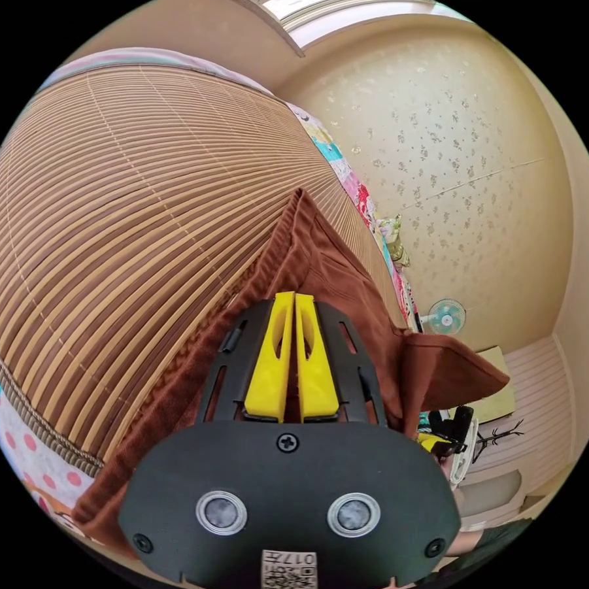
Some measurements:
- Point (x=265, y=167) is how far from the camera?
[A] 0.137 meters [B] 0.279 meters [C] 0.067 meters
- B
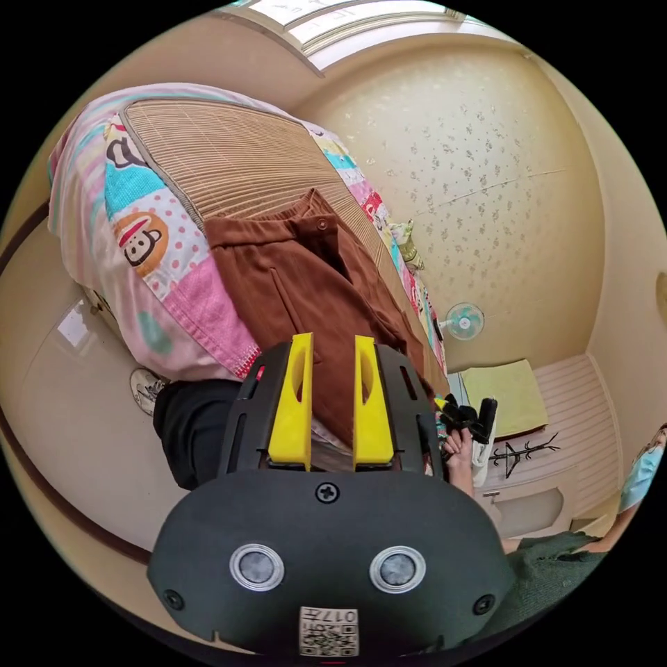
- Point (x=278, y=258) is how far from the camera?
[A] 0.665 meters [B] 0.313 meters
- B
